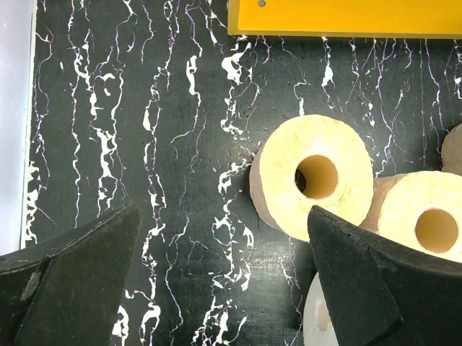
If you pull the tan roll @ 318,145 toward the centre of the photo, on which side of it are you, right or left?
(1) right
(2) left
2
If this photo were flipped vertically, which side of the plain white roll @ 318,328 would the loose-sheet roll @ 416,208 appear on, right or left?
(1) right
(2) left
1
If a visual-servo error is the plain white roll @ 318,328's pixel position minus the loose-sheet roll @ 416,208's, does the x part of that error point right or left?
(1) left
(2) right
1
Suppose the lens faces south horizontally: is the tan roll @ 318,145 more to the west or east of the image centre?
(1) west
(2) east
1
